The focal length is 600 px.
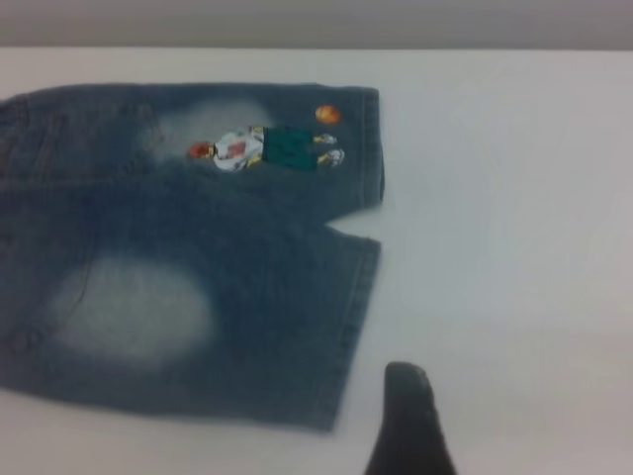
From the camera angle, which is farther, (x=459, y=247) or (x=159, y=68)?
(x=159, y=68)

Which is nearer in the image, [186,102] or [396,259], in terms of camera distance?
[396,259]

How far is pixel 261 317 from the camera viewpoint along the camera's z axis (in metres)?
0.502

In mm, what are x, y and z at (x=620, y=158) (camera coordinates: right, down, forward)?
(297, -81, 583)

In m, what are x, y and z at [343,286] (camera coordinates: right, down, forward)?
(0.028, 0.038, 0.517)

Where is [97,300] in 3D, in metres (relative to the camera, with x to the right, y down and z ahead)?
(-0.185, 0.050, 0.523)

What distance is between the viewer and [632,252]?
51.4 cm

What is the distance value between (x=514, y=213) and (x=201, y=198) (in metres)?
0.293

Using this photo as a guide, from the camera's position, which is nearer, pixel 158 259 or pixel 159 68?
pixel 158 259

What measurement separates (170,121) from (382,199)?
0.267 m

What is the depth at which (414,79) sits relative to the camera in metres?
0.696

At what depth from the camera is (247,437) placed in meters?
0.449

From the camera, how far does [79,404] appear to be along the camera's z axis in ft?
1.553

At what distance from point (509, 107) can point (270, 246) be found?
12.09 inches

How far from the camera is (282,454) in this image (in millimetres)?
438

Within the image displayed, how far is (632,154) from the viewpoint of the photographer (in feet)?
1.919

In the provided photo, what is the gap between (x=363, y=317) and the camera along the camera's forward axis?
49.8cm

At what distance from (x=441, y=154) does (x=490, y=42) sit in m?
0.240

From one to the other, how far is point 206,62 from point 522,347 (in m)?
0.516

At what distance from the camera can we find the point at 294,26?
2.567 feet

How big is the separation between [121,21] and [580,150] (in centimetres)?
59.0
